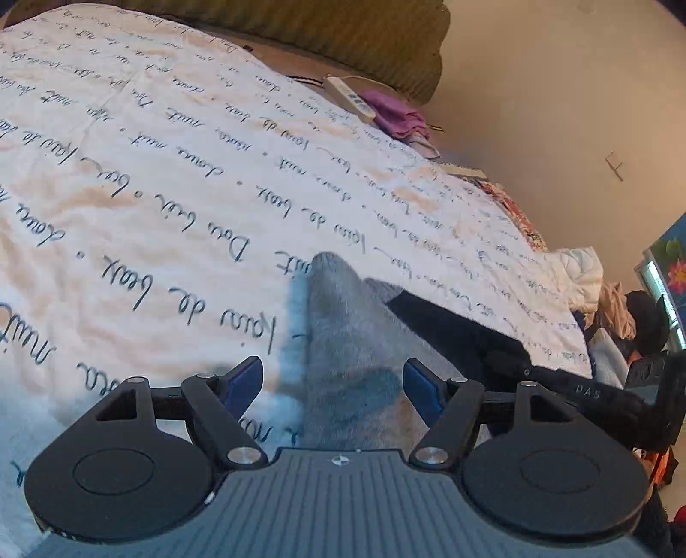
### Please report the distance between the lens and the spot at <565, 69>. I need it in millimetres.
around 1204mm

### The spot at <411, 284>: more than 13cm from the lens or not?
yes

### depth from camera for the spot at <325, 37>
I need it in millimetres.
around 919mm

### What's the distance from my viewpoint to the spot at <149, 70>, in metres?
around 0.272m

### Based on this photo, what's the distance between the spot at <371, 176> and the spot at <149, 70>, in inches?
around 13.1in

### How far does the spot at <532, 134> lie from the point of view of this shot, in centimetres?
around 149.8cm

